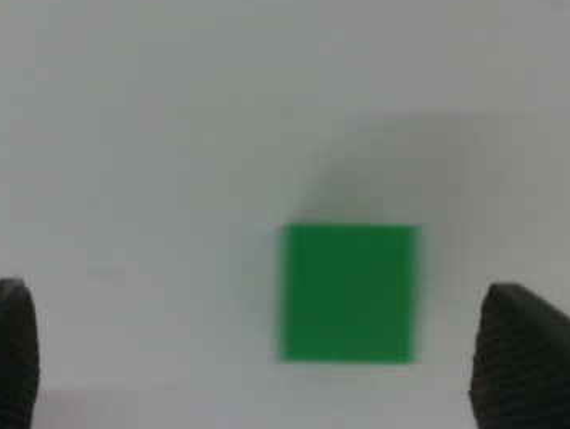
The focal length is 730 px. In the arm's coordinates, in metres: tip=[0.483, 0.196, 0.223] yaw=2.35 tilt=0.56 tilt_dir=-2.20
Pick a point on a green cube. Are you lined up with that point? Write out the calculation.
Green cube: at (348, 292)
Spot straight below the gripper: (277, 301)
Offset right in the picture: about 0.027 m
Offset up in the picture: about 0.004 m
Picture right, in the arm's axes = (cos(yaw), sin(yaw)) = (cos(2.35), sin(2.35)) = (-0.703, 0.711)
Picture up, in the arm's axes = (-sin(yaw), cos(yaw)) = (-0.711, -0.703)
Move = offset right * picture right + offset up * picture up = 0.027 * (-0.703, 0.711) + 0.004 * (-0.711, -0.703) = (-0.022, 0.016) m
New position = tip + move = (0.483, 0.196) + (-0.022, 0.016) = (0.461, 0.212) m
Distance to move = sqrt((-0.022)^2 + 0.016^2) = 0.027 m
Lined up (within 0.02 m)? 0.027 >= 0.02, so no
